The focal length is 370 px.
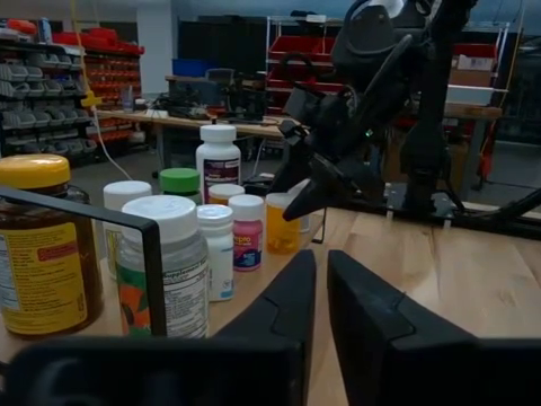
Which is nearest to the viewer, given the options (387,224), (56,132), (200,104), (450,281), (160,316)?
(160,316)

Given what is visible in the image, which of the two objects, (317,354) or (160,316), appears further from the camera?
(317,354)

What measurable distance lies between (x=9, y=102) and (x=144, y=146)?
1448 millimetres

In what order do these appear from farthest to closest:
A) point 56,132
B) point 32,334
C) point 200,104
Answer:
point 56,132, point 200,104, point 32,334

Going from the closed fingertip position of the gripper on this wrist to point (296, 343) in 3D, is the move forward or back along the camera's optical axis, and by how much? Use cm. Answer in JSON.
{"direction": "back", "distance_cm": 5.2}

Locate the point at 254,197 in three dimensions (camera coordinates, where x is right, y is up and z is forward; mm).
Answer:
(-17, 5, 411)

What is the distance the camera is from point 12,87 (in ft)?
11.54

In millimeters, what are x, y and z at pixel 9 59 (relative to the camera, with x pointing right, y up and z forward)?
(-2423, 1338, 3535)

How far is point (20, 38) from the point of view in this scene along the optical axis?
11.459 feet

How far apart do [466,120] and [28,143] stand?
3.87m

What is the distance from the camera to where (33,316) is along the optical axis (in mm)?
285

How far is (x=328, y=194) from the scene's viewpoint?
412 millimetres

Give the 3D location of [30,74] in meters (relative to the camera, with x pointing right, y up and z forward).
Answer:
(-2.269, 1.215, 3.594)

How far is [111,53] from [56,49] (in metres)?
0.60

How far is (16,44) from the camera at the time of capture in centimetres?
347.9

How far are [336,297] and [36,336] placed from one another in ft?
0.96

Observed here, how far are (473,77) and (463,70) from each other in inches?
3.32

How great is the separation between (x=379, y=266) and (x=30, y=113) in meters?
4.11

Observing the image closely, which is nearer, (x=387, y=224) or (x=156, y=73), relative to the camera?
(x=387, y=224)

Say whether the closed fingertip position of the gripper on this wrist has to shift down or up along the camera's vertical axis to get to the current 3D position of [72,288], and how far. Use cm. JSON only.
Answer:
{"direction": "down", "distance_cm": 4.6}

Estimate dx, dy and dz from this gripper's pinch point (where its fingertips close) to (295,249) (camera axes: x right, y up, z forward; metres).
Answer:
(0.019, -0.045, 0.401)

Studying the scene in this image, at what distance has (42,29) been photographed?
12.122 ft

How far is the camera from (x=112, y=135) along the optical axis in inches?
169.68

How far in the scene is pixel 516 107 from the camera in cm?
429.9

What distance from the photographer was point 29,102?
12.104ft

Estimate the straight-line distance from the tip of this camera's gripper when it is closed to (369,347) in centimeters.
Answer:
4.0
